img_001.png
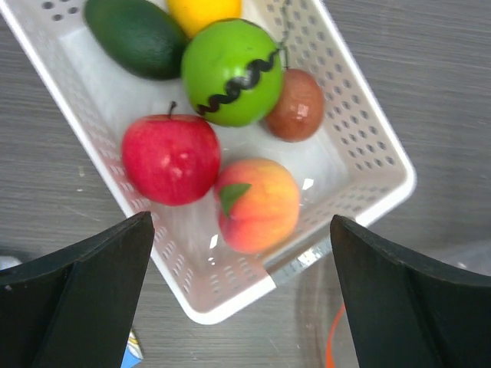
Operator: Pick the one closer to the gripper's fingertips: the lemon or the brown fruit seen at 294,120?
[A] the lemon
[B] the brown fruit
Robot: B
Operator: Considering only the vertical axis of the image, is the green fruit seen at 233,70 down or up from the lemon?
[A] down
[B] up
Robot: A
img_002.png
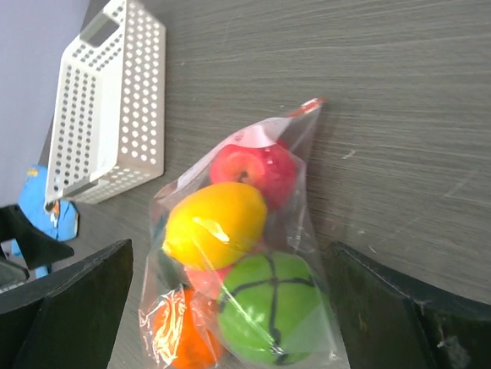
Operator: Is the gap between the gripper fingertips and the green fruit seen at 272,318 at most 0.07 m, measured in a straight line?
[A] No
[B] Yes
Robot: A
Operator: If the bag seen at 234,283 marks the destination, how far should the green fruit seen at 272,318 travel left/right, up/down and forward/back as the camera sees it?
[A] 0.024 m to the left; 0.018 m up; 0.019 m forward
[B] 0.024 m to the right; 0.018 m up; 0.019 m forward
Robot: A
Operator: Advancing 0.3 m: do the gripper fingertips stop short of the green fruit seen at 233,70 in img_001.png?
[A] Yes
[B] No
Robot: B
